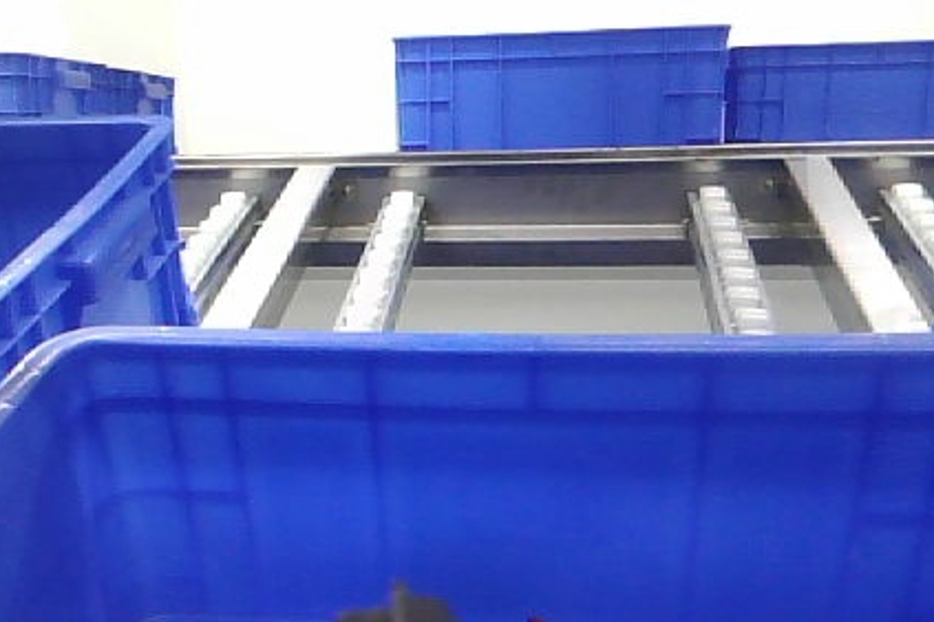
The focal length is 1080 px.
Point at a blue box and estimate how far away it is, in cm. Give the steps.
Pixel: (621, 84)
Edge pixels: (397, 94), (722, 84)
Span in pixels = sqrt((722 - 397)^2 + (94 - 84)^2) = 325 px
Real span ≈ 42.6 cm
Depth = focal length * real span / span in pixels = 1080 * 42.6 / 325 = 141.6 cm
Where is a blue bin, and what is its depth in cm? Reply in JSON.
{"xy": [798, 556], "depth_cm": 48.1}
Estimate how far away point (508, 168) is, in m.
1.117
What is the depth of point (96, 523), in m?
0.505
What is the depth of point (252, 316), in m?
0.823
